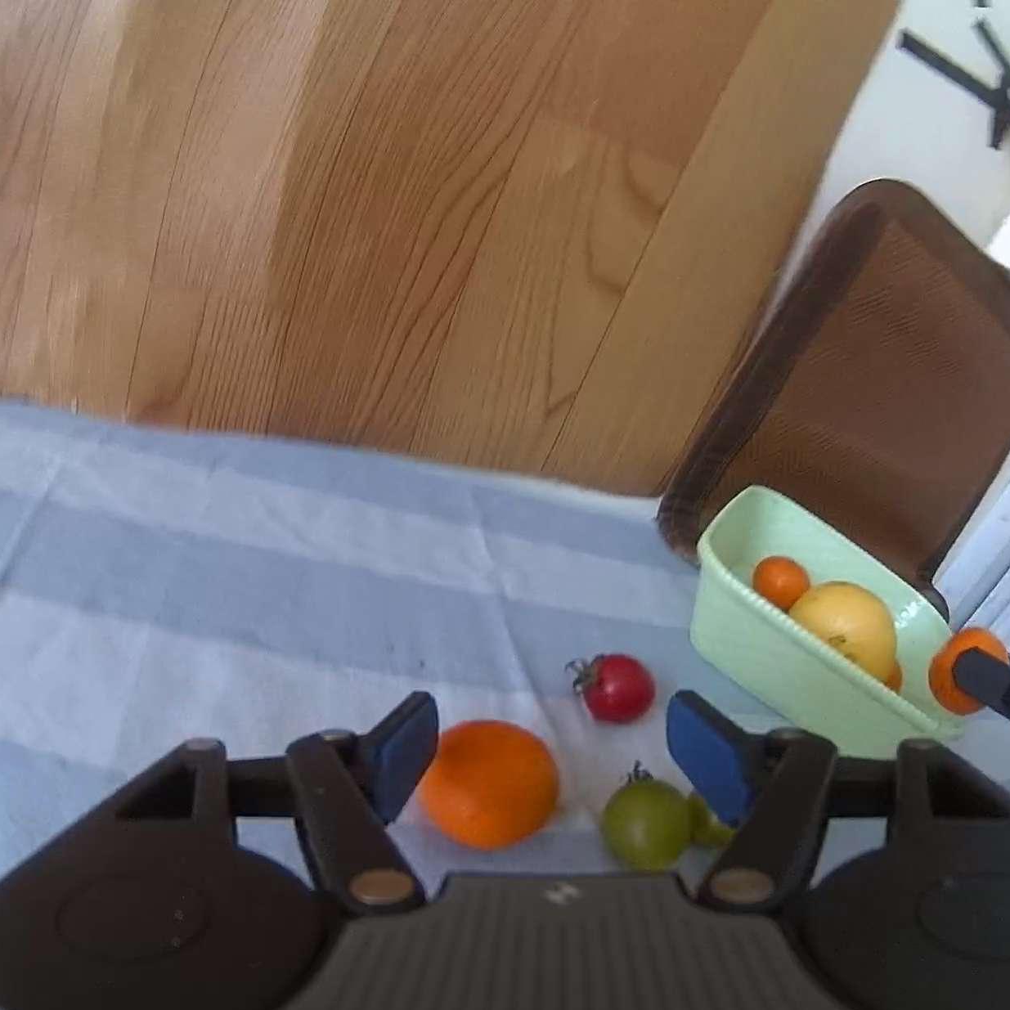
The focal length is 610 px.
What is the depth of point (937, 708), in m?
0.28
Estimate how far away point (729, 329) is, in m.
0.36
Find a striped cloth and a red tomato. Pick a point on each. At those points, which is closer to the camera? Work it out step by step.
Striped cloth: pixel (103, 595), depth ≈ 17.3 cm
Red tomato: pixel (617, 688), depth ≈ 22.5 cm
Compare the depths: 17.3 < 22.5
Closer: striped cloth
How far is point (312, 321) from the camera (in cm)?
29.2
